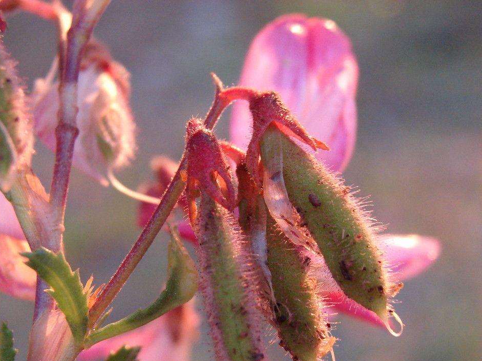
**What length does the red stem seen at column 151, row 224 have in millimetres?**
18

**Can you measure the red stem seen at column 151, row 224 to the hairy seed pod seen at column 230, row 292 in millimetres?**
8

